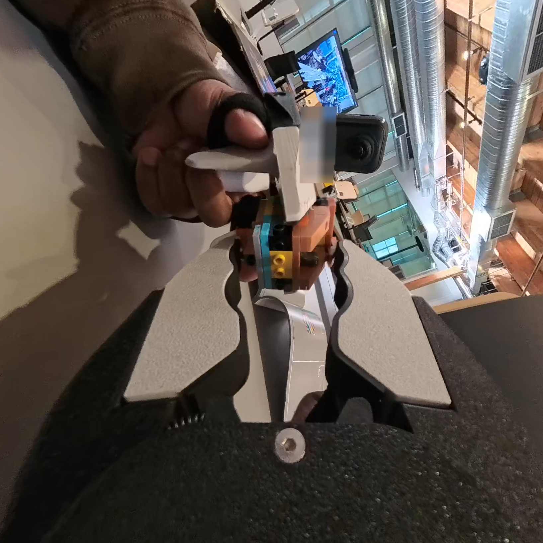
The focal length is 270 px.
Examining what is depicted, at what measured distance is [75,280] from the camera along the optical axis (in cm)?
15.1

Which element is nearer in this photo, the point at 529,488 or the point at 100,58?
the point at 529,488

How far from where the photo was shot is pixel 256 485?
0.154ft

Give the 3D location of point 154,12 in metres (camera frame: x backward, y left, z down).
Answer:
(-0.175, 0.077, -0.173)

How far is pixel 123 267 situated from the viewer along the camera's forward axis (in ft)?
0.586

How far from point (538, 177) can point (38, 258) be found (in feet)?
15.176

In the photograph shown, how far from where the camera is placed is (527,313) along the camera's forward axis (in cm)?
48.7

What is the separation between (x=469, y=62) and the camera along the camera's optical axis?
11.250 feet

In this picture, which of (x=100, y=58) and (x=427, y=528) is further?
(x=100, y=58)

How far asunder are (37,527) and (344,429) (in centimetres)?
5.3

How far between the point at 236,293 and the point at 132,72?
178 millimetres

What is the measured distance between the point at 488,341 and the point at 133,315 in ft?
1.994

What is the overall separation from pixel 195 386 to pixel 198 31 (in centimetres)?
24.2

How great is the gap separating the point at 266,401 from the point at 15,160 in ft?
0.824

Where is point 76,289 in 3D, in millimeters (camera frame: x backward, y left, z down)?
(-150, 102, 9)

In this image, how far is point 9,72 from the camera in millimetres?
159

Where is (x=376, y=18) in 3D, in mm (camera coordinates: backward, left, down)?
(-4521, -1921, -4626)

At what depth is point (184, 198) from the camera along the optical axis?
0.181m

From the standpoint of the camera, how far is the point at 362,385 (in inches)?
2.64

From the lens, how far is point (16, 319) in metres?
0.125

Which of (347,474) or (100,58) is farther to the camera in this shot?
(100,58)
